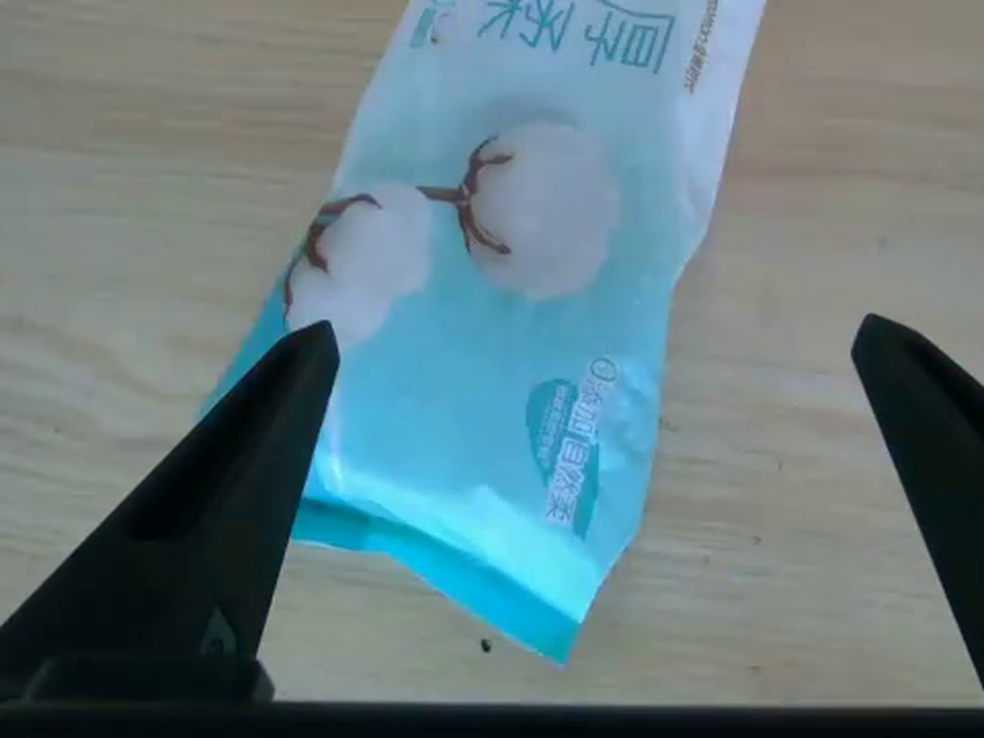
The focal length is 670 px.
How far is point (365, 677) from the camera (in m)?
0.204
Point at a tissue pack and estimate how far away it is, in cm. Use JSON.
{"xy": [490, 308], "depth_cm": 19.5}
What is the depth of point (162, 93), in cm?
27.8
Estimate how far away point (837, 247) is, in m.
0.256
